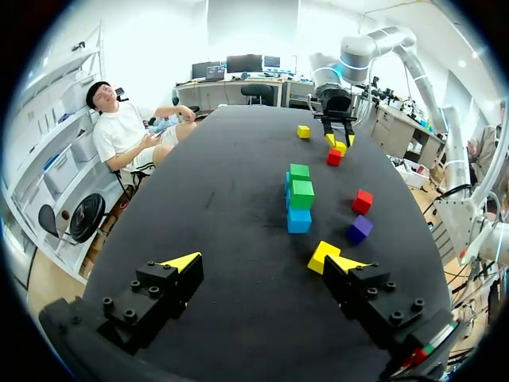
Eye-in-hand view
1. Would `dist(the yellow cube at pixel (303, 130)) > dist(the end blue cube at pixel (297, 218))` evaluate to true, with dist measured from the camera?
yes
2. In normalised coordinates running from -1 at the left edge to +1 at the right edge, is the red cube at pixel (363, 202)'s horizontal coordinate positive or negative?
positive
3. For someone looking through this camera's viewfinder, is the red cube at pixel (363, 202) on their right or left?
right
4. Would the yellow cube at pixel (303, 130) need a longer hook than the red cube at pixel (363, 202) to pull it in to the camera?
yes
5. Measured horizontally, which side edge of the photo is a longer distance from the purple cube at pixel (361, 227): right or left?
left
